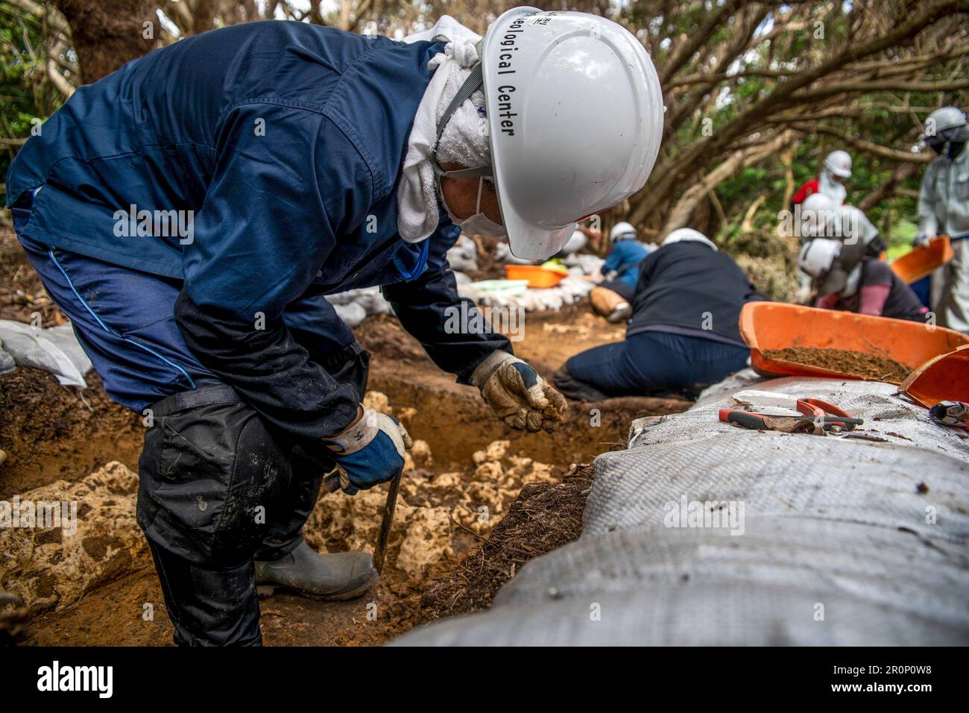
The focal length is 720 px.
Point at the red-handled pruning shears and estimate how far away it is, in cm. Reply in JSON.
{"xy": [782, 420], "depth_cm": 96.8}
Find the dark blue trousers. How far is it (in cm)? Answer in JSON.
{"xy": [650, 367], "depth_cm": 203.5}
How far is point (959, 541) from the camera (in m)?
0.70
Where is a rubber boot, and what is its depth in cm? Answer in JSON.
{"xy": [318, 574], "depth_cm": 123.4}
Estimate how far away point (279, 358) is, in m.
0.88
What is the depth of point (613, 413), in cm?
195.1
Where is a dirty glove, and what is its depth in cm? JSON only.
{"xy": [519, 393], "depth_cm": 120.5}
